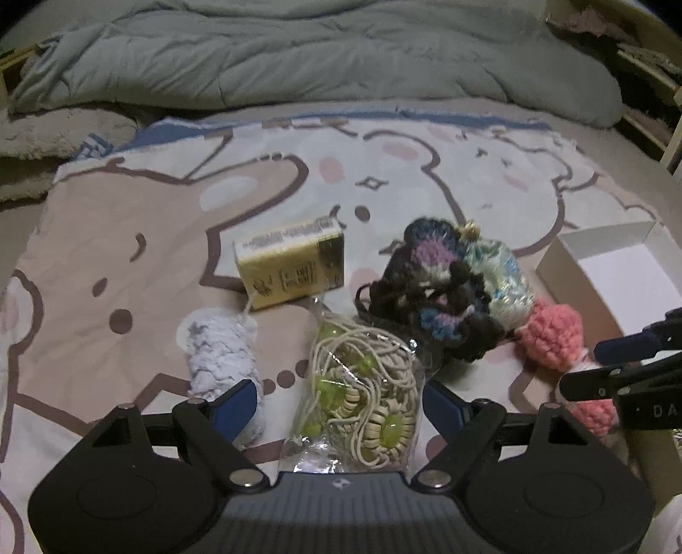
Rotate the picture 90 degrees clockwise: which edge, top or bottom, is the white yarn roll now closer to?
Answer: top
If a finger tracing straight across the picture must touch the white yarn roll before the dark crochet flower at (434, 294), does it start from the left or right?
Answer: left
